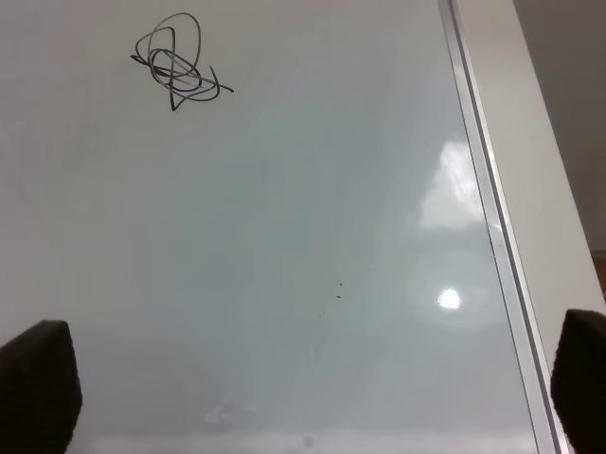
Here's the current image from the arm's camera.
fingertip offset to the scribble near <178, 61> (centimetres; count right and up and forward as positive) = (-10.9, 1.9, 41.6)
